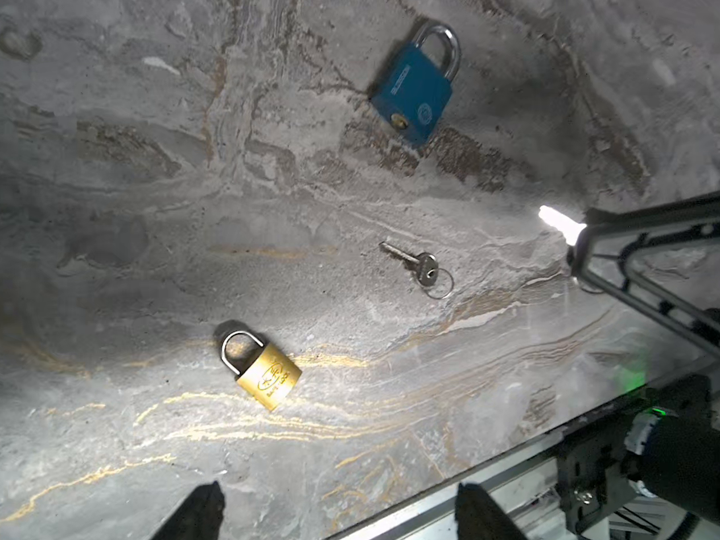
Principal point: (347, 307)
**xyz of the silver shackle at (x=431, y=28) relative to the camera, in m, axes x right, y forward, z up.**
0.052, 0.218, 0.139

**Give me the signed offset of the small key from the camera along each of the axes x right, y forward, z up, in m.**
0.051, 0.231, 0.015

